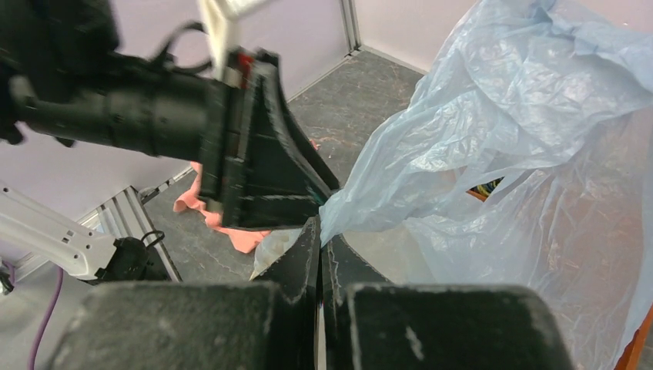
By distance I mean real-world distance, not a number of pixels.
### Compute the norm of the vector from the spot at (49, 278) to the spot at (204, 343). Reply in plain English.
The real-world distance between the spot at (49, 278) and the spot at (204, 343) is approximately 880 mm.

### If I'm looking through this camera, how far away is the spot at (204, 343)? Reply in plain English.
From the viewpoint of this photo, the spot at (204, 343) is 30 mm away.

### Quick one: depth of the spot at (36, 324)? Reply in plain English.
The spot at (36, 324) has a depth from the camera of 625 mm.

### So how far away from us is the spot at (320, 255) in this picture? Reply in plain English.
From the lens, the spot at (320, 255) is about 102 mm away.

